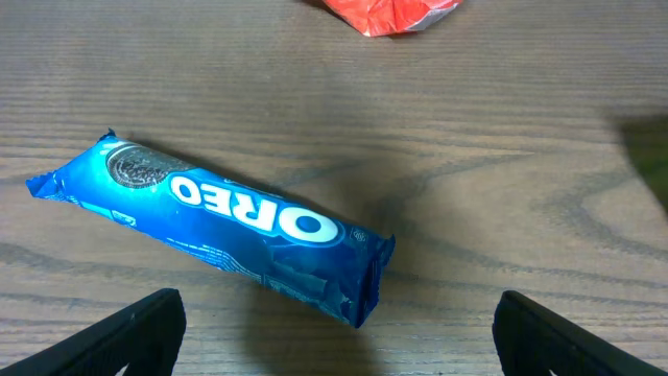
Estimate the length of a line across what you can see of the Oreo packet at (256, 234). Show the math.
Real span ≈ 16.9 cm
Edge pixels: (72, 159), (378, 284)
Apparent span = √((378 − 72)² + (284 − 159)²) = 331 px
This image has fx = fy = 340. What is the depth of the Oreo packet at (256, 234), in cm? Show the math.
Distance from the camera = focal length × real span ÷ apparent span = 340 × 16.9 ÷ 331 = 17.4 cm
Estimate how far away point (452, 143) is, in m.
0.22
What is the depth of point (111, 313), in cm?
18.7
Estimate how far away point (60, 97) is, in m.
0.24
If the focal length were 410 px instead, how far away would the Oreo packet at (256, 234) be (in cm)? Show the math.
Distance from the camera = focal length × real span ÷ apparent span = 410 × 16.9 ÷ 331 = 20.9 cm
